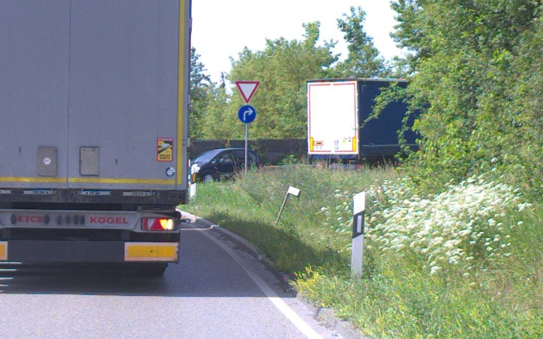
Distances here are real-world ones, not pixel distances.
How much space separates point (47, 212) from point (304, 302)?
4.62 meters

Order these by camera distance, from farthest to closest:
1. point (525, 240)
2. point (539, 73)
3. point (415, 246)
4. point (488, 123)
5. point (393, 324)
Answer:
point (488, 123) > point (539, 73) > point (415, 246) > point (525, 240) > point (393, 324)

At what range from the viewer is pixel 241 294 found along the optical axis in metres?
18.9

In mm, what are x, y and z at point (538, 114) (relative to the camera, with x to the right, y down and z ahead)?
(4311, -881, 28942)

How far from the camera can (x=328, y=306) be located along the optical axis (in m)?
16.8

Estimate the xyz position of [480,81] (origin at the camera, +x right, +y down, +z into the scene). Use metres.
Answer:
(3.96, -1.65, 33.82)

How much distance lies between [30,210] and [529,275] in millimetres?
5820

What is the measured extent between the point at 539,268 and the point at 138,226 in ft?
14.5

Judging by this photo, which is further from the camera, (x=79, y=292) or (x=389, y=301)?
(x=79, y=292)

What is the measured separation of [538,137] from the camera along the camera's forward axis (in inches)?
1119

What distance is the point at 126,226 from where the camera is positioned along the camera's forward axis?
18.7 meters

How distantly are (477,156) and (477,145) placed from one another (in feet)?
2.79

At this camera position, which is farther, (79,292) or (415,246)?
(415,246)

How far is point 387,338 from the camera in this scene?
13493mm

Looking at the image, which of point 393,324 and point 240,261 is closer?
point 393,324

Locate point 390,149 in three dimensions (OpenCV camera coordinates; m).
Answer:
(4.58, -0.77, 68.62)

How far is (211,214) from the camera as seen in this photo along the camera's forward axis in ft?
119

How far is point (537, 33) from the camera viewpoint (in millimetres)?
29915

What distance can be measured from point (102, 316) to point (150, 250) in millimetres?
2135

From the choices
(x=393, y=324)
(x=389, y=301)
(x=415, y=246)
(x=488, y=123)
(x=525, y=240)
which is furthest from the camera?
(x=488, y=123)

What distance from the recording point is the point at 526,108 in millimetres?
29620

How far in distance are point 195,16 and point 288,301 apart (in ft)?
10.3

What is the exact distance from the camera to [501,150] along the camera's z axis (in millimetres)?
31964
